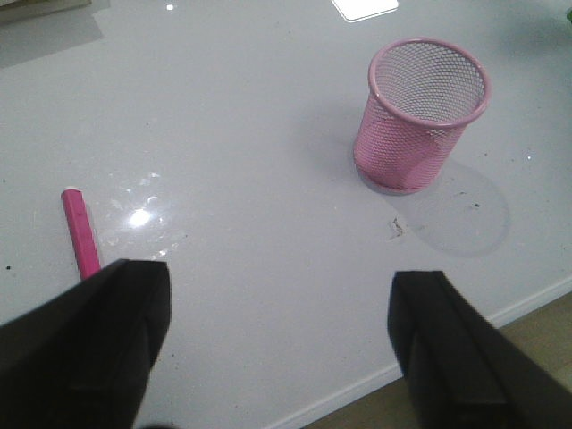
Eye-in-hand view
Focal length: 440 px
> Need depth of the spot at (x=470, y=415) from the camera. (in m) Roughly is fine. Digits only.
0.07
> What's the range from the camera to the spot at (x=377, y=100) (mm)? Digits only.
313
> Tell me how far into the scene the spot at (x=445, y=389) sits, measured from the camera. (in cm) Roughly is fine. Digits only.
7
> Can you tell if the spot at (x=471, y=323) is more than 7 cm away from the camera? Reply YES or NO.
YES
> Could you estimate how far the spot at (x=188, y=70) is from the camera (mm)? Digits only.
455
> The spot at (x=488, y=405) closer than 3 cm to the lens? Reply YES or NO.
NO
